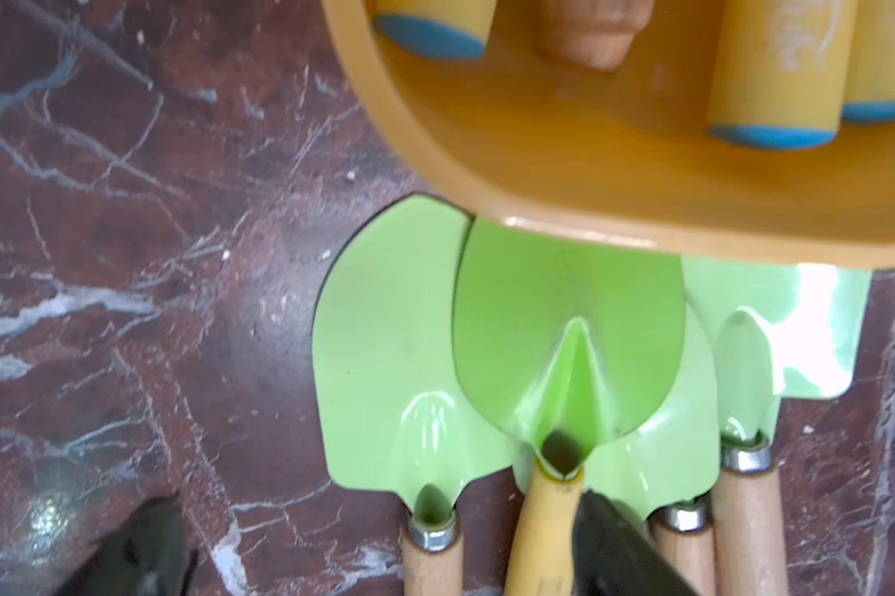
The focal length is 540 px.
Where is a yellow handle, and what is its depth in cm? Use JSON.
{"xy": [538, 571], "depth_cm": 19.7}
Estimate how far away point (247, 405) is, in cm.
18.7
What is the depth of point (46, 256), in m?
0.159
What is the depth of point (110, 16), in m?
0.138
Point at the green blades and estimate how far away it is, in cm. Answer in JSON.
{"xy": [390, 340], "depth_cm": 17.4}
